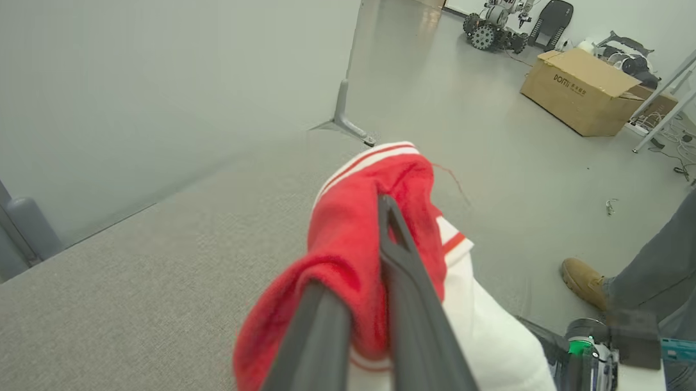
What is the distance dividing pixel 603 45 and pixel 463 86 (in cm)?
213.3

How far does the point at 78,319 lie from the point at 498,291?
0.511 meters

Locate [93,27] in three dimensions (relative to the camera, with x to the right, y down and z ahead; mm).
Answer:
(-410, -271, 492)

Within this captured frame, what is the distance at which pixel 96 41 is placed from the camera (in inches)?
19.92

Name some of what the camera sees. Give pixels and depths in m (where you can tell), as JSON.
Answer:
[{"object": "red cloth", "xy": [347, 256]}, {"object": "cardboard box", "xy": [581, 89], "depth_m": 1.794}, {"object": "grey wall", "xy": [143, 63], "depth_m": 0.587}]

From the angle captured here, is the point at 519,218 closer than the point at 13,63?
No

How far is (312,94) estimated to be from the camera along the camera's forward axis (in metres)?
1.061

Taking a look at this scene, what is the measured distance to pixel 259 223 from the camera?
17.25 inches

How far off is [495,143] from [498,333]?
165.0 cm

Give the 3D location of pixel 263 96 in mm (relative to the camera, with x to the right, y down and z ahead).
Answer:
(-238, -279, 886)

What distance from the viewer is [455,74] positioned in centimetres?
223.4

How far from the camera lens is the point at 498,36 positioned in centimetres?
287.3

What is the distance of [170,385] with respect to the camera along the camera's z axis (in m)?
0.282

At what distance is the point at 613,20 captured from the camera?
2865mm

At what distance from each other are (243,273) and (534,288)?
91.2 centimetres

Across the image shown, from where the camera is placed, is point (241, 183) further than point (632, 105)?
No

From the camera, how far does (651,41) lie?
2767 millimetres

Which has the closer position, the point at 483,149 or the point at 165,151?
the point at 165,151
